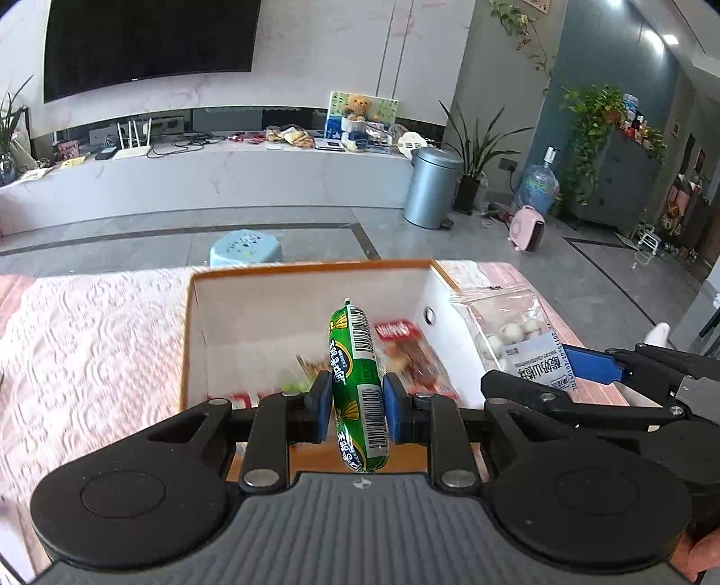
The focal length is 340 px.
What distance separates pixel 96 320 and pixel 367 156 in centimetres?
146.2

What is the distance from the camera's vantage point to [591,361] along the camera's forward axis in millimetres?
160

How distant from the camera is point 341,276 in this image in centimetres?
37.8

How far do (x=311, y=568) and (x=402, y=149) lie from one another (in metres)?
1.806

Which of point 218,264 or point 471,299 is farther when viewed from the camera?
point 218,264

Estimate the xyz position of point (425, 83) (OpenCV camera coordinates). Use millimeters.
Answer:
(356, -1222, 1582)

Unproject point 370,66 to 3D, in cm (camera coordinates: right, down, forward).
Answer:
(4.7, -122.9, 145.2)

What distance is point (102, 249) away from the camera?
1.124 m

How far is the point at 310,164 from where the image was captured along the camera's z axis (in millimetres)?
1510

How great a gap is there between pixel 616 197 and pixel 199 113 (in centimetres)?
309.8

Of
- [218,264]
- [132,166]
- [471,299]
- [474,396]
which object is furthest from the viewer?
[132,166]

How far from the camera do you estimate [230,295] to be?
1.125ft

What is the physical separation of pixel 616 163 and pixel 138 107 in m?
3.215

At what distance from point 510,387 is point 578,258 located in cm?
216.2

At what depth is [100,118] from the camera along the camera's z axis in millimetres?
1143

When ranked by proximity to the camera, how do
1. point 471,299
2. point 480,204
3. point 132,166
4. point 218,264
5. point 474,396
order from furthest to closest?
point 480,204 > point 132,166 > point 218,264 > point 474,396 > point 471,299

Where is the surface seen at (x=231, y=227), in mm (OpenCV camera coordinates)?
(-578, -328, 1393)

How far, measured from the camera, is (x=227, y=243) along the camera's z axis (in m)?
1.021

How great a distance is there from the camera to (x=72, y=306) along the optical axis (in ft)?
1.219

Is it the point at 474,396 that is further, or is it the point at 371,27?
the point at 371,27

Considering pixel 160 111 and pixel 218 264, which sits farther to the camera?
pixel 160 111

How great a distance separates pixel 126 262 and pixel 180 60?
3.147ft

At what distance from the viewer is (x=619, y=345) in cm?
120.2
